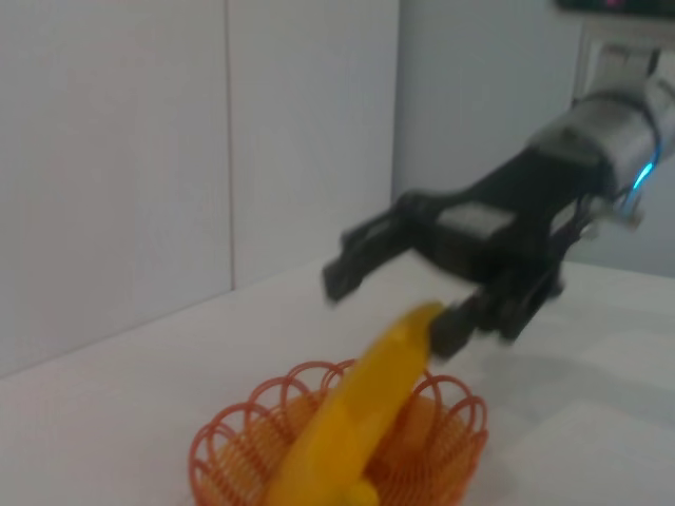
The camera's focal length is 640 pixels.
<question>Estimate how far from the lens the basket seen at (443,444) is.
[A] 10 cm [B] 5 cm [C] 18 cm [D] 34 cm</question>
<answer>[D] 34 cm</answer>
<question>Estimate how far from the lens the point at (145,210) is.
[A] 86 cm [B] 55 cm</question>
<answer>[B] 55 cm</answer>
<question>Estimate how far from the lens the point at (42,174) is.
[A] 25 cm [B] 46 cm</question>
<answer>[B] 46 cm</answer>
<question>Estimate how far from the lens the point at (288,183) is.
[A] 73 cm [B] 161 cm [C] 15 cm [D] 33 cm</question>
<answer>[A] 73 cm</answer>
<question>Estimate how far from the lens the point at (90,236) is.
[A] 15 cm [B] 51 cm [C] 95 cm [D] 27 cm</question>
<answer>[B] 51 cm</answer>
<question>Estimate how far from the lens the point at (80,144) is.
[A] 49 cm [B] 34 cm</question>
<answer>[A] 49 cm</answer>
<question>What's the distance to the point at (234,47) from the camera position?
[A] 234 cm [B] 120 cm [C] 32 cm [D] 62 cm</question>
<answer>[D] 62 cm</answer>
<question>what is distance between the basket seen at (443,444) and the point at (234,47)
[A] 69 cm [B] 44 cm</question>
<answer>[B] 44 cm</answer>
